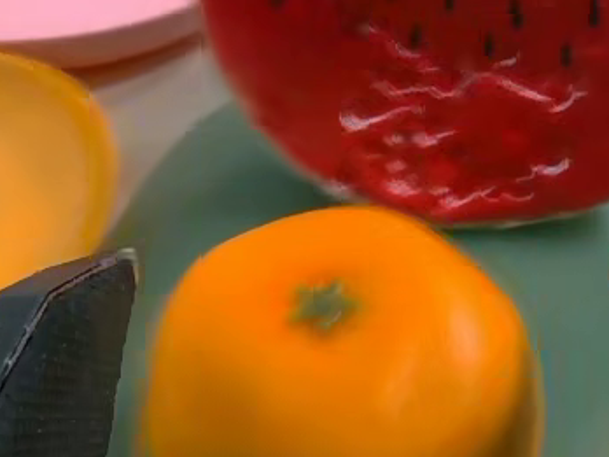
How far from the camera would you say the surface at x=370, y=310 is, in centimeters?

10.7

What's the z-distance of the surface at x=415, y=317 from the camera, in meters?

0.106

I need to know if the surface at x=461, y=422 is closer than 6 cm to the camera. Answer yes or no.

no

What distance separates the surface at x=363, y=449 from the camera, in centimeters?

9.6

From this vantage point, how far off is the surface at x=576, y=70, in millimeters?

169

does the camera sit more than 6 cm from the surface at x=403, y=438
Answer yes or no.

yes

